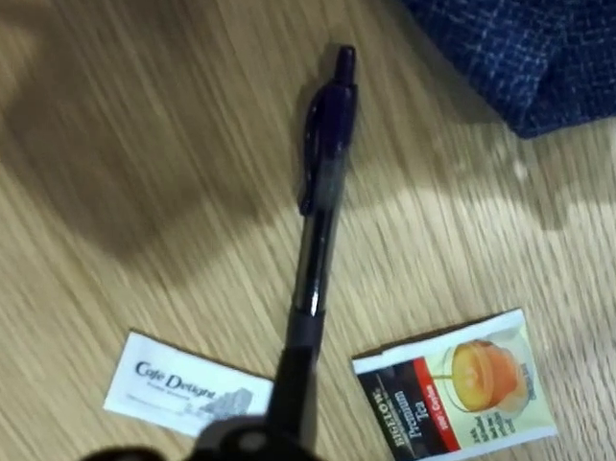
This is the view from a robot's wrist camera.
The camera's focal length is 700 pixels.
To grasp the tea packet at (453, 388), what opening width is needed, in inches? I'd say 2.4 inches.
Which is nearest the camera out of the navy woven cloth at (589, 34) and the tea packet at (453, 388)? Pretty sure it's the navy woven cloth.
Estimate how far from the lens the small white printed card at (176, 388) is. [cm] It's roughly 26.5 centimeters from the lens.
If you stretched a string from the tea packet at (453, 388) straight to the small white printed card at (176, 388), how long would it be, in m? About 0.104 meters, straight-line.
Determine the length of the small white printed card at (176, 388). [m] Roughly 0.049 meters at its longest.
